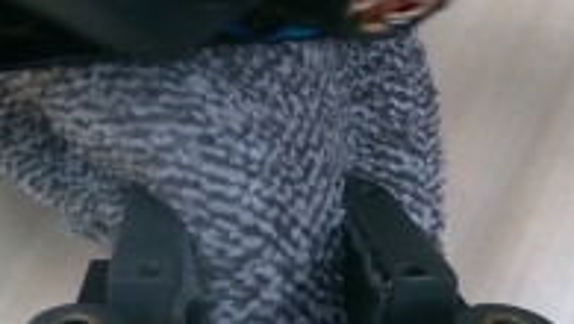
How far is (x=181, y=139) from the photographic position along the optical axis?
0.276 feet

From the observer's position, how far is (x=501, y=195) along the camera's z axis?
0.182m

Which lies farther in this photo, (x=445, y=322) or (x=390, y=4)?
(x=390, y=4)

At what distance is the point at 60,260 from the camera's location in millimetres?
142

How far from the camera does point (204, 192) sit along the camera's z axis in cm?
8.4

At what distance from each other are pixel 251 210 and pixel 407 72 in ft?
0.131

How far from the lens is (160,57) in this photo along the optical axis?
0.250ft

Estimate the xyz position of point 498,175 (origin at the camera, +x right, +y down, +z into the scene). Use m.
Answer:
(0.057, 0.004, 0.184)

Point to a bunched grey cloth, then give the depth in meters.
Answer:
(263, 154), 0.086 meters

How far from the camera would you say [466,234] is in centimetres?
17.3

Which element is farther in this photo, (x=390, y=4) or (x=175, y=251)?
(x=390, y=4)

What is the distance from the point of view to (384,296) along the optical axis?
0.074 m

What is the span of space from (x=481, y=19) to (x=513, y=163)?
5.0 centimetres

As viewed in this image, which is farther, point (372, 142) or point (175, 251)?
point (372, 142)

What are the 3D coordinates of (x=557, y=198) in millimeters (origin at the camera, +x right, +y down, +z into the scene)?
(73, 10, 186)

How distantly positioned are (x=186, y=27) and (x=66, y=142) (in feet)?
0.122

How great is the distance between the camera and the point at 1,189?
0.145 metres
